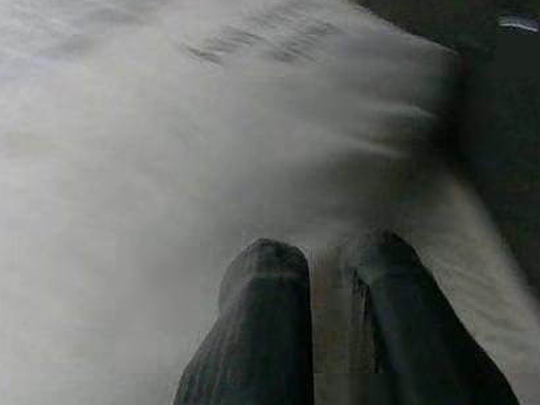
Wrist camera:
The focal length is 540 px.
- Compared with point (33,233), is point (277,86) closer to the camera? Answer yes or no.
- No.
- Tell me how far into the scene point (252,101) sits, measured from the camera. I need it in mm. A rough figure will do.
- Roughly 376 mm.
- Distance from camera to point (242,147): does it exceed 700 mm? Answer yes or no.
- No.
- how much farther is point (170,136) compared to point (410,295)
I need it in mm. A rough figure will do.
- Roughly 267 mm.
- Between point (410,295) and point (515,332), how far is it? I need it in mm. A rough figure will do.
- Roughly 410 mm.
